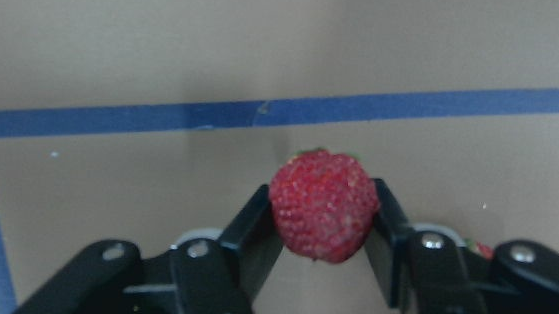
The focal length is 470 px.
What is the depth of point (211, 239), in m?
0.12
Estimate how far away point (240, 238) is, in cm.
11.5
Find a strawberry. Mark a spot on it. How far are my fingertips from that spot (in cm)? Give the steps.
Where the fingertips would meet: pixel (319, 209), depth ≈ 15.9 cm
Strawberry: pixel (323, 198), depth ≈ 12.2 cm
Forward = object depth - fingertip depth = 12.2 - 15.9 = -3.7 cm
Right of the fingertips ≈ -0.2 cm
Down from the fingertips ≈ -1.2 cm
Total distance = √(forward² + right² + down²) = √((-3.7)² + (-0.2)² + (-1.2)²) = 3.9 cm
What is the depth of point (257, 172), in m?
0.17
